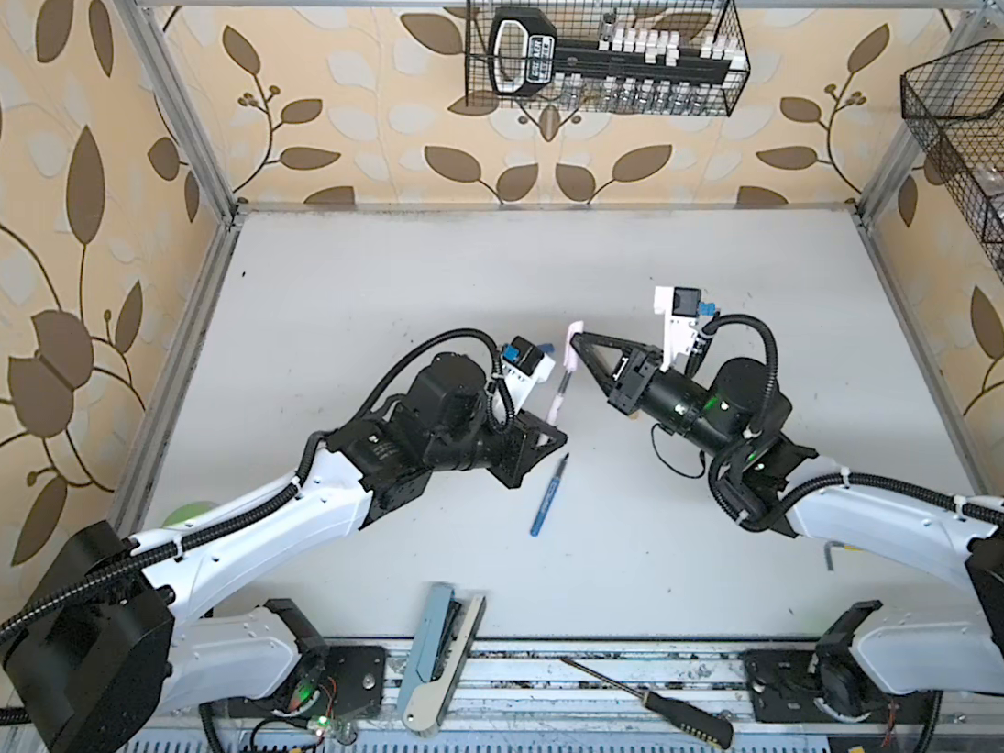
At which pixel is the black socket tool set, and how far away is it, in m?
(525, 53), 0.848 m
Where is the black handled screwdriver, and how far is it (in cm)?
(706, 727), 70.5 cm
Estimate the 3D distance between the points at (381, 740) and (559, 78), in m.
0.80
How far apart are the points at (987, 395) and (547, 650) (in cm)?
71.9
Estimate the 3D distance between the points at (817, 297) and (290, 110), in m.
0.91
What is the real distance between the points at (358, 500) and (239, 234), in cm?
78.4
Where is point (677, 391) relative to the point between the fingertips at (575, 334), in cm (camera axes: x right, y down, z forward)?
9.8, 5.3, -6.5
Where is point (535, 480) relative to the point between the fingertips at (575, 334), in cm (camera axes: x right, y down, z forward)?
-3.9, 20.8, 14.3
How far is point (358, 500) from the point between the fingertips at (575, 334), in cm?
31.2
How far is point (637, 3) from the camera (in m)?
0.93
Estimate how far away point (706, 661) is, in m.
0.77
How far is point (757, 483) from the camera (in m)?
0.64
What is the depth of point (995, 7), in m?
0.92
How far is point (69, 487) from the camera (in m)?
0.85
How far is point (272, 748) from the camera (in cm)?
74.2
